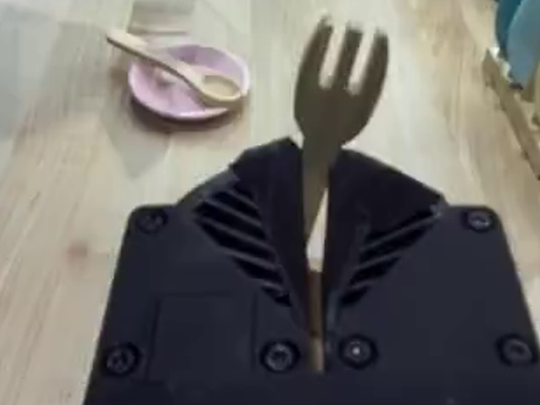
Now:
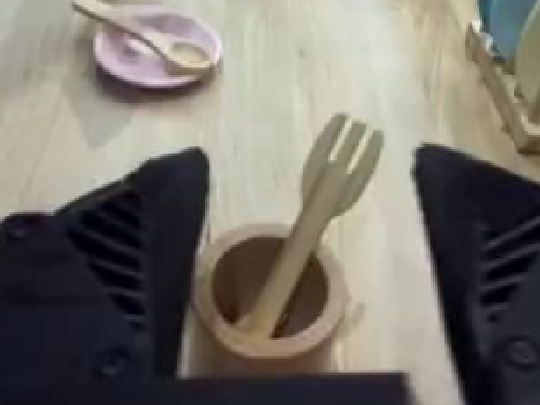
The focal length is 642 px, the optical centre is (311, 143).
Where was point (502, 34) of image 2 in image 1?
[519, 61]
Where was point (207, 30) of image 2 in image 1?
[236, 62]
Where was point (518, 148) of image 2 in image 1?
[536, 174]
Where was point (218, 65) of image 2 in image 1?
[247, 96]
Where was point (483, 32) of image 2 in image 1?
[500, 59]
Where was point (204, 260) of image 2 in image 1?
hidden
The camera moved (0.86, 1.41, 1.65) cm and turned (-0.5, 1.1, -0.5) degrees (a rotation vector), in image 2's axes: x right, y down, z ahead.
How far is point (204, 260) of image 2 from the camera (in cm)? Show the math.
In image 1: hidden, so can't triangulate
Depth: about 23.4 cm
